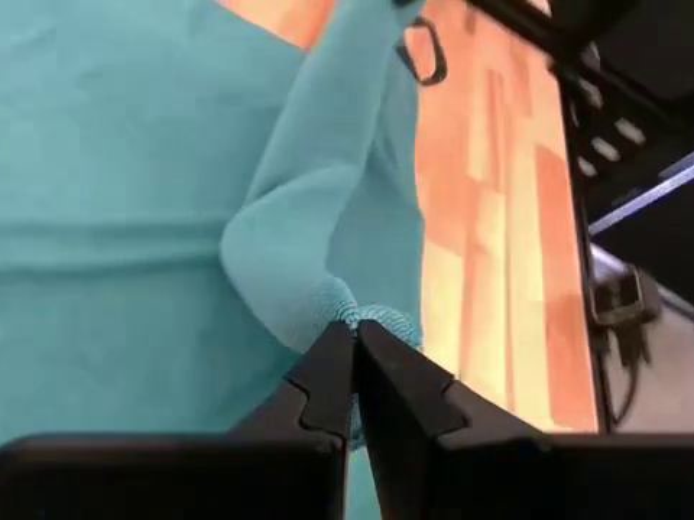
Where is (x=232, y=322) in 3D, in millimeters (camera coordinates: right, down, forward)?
(-70, 38, 278)

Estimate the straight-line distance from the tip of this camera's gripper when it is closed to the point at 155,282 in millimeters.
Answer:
196

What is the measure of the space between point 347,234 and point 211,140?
121mm

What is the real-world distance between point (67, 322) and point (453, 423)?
0.777 ft

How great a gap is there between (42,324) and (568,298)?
0.421 metres

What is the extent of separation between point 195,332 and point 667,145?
808 millimetres

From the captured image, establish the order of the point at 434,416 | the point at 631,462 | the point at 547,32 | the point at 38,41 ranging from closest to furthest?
1. the point at 631,462
2. the point at 434,416
3. the point at 38,41
4. the point at 547,32

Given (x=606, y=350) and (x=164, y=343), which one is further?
(x=606, y=350)

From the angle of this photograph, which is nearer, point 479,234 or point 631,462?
point 631,462

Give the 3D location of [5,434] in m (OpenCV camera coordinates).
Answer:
(-0.156, 0.080, 0.201)

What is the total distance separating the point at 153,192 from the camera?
294mm

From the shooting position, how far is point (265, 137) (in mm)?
362

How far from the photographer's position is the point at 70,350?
230mm

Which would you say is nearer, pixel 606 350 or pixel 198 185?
pixel 198 185

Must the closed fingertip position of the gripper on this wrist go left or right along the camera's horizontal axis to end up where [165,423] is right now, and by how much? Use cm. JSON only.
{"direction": "left", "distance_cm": 9.7}

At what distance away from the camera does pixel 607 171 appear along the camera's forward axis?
81.1 cm

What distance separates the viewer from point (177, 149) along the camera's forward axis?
318mm

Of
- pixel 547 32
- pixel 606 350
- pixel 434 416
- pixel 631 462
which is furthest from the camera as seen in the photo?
pixel 547 32

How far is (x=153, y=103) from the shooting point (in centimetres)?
32.8

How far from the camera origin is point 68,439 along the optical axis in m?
0.033

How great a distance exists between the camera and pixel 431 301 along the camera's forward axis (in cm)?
36.4

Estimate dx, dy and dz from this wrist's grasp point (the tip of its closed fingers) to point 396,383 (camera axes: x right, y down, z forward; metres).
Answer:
(0.005, -0.001, -0.035)

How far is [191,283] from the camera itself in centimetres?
27.8

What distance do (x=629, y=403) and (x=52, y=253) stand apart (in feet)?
1.472

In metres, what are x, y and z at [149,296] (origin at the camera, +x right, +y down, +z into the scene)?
(-0.114, 0.021, 0.262)

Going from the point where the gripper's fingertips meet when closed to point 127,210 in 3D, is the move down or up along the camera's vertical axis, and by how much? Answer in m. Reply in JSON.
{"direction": "up", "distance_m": 0.051}

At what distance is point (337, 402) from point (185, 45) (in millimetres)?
383
